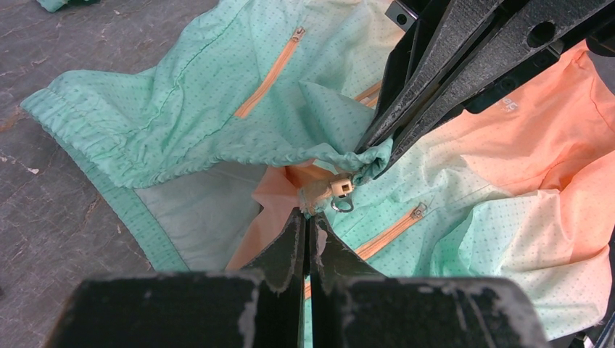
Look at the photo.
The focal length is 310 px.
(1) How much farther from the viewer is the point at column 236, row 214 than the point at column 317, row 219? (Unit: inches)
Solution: 5.9
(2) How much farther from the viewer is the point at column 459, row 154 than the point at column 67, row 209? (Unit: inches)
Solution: 3.6
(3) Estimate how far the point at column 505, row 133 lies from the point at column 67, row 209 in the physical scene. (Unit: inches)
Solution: 17.7
